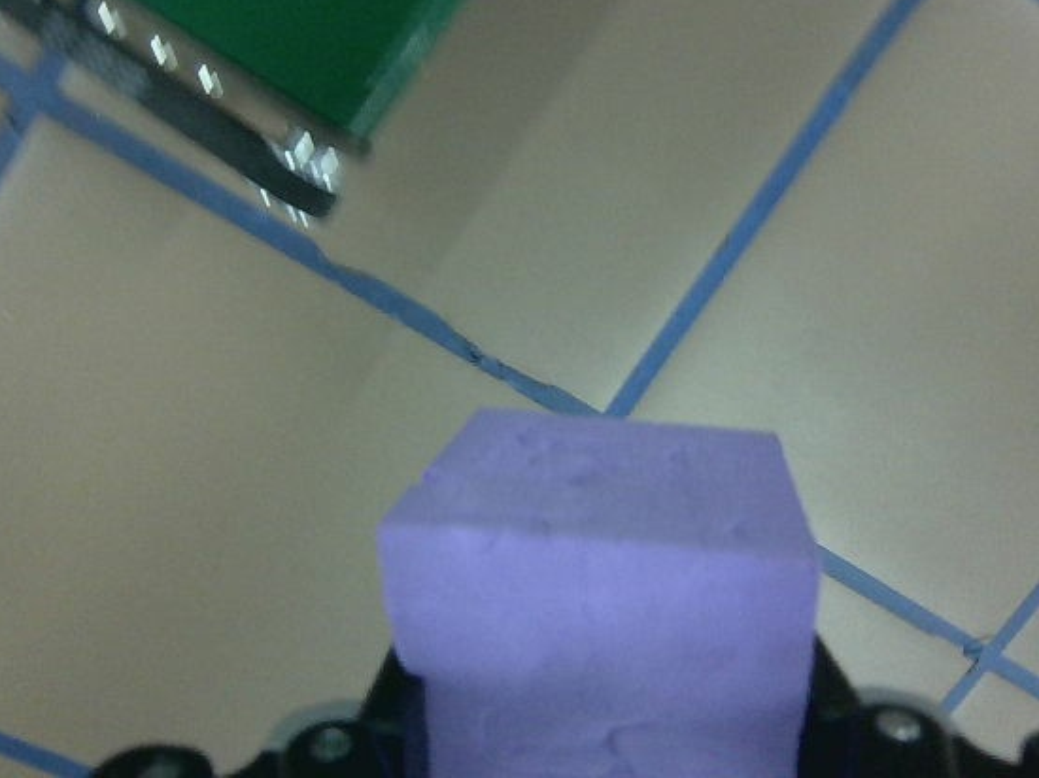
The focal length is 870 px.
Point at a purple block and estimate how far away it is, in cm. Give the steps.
Position in the image: (603, 590)
Opposite edges: (384, 593), (818, 593)
Span in the image = 818 − 384 = 434 px
Physical span ≈ 5.8 cm
Distance from the camera = focal length × physical span / span in the image = 870 × 5.8 / 434 = 11.6 cm
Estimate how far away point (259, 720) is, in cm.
36.9
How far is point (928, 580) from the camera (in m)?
0.406
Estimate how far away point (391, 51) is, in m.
0.249
